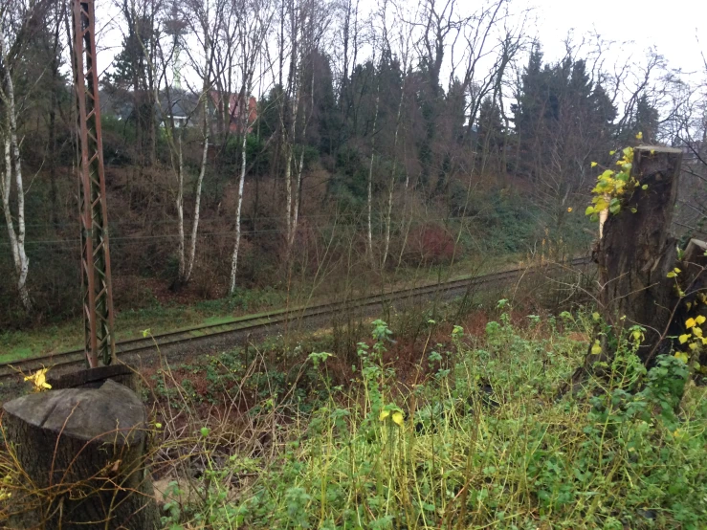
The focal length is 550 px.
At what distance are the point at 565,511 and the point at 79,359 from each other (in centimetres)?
1168

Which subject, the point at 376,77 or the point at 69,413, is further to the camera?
the point at 376,77

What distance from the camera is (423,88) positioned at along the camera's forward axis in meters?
28.4

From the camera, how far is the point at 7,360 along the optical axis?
12.4 m

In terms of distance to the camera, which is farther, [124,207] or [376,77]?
[376,77]

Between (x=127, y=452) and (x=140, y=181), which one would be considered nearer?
(x=127, y=452)

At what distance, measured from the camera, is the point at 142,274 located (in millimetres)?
19781

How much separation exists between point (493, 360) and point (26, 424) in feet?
14.9

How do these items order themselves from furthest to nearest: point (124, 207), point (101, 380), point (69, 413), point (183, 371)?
point (124, 207), point (183, 371), point (101, 380), point (69, 413)

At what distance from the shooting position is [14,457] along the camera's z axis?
7.82 feet

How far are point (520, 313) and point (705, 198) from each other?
456 centimetres

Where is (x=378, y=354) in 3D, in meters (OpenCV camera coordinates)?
(0.21, 0.76, 4.71)

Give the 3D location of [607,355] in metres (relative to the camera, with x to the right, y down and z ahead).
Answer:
(2.13, 0.76, 4.62)

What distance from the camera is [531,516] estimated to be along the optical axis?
3094 mm

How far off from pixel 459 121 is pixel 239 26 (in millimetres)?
14113

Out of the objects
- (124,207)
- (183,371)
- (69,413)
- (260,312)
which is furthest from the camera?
(124,207)

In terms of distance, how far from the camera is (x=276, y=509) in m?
3.03

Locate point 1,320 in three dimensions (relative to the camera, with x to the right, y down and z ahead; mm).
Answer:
(-9755, 1524, 15344)

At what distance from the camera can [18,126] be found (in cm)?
1616

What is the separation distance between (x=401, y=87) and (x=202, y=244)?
11.9m

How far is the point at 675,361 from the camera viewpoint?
3273 millimetres

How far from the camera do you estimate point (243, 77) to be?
19781 mm

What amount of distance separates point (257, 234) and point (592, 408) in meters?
20.2
